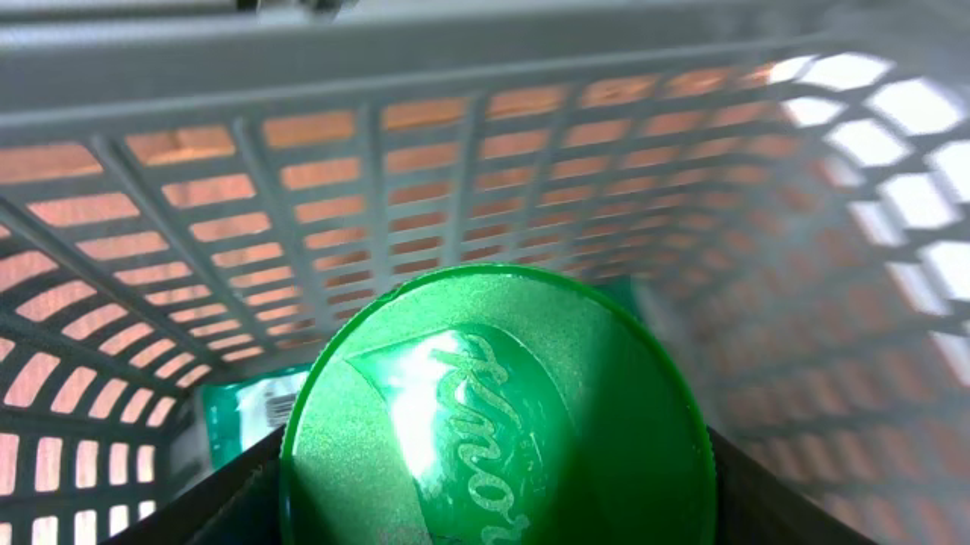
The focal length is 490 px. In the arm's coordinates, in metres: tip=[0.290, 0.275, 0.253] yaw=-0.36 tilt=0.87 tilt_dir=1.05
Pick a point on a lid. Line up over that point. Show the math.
Lid: pixel (496, 424)
Spot straight below the gripper: (484, 446)
Error right in the image ≈ -0.003 m
Error up in the image ≈ 0.002 m
Image right, in the arm's axes = (cos(yaw), sin(yaw)) = (cos(-0.36), sin(-0.36)) = (0.936, -0.352)
Image up, in the arm's axes = (-sin(yaw), cos(yaw)) = (0.352, 0.936)
Move = error right × image right + error up × image up = -0.003 × (0.936, -0.352) + 0.002 × (0.352, 0.936) = (-0.002, 0.003) m
Target = tip + move = (0.290, 0.275) + (-0.002, 0.003) = (0.288, 0.278) m
Distance to move = √((-0.002)² + 0.003²) = 0.004 m
Already lined up (within 0.02 m)? 0.004 < 0.02, so yes
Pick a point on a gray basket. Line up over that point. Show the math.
Gray basket: pixel (264, 159)
Spot straight below the gripper: (484, 446)
Error right in the image ≈ -0.065 m
Error up in the image ≈ 0.088 m
Image right, in the arm's axes = (cos(yaw), sin(yaw)) = (cos(-0.36), sin(-0.36)) = (0.936, -0.352)
Image up, in the arm's axes = (-sin(yaw), cos(yaw)) = (0.352, 0.936)
Move = error right × image right + error up × image up = -0.065 × (0.936, -0.352) + 0.088 × (0.352, 0.936) = (-0.030, 0.105) m
Target = tip + move = (0.290, 0.275) + (-0.030, 0.105) = (0.260, 0.380) m
Distance to move = √((-0.030)² + 0.105²) = 0.109 m
Already lined up (within 0.02 m)? 0.109 ≥ 0.02, so no
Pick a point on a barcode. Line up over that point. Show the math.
Barcode: pixel (278, 403)
Spot straight below the gripper: (484, 446)
Error right in the image ≈ -0.087 m
Error up in the image ≈ 0.037 m
Image right, in the arm's axes = (cos(yaw), sin(yaw)) = (cos(-0.36), sin(-0.36)) = (0.936, -0.352)
Image up, in the arm's axes = (-sin(yaw), cos(yaw)) = (0.352, 0.936)
Move = error right × image right + error up × image up = -0.087 × (0.936, -0.352) + 0.037 × (0.352, 0.936) = (-0.068, 0.065) m
Target = tip + move = (0.290, 0.275) + (-0.068, 0.065) = (0.222, 0.340) m
Distance to move = √((-0.068)² + 0.065²) = 0.094 m
Already lined up (within 0.02 m)? 0.094 ≥ 0.02, so no
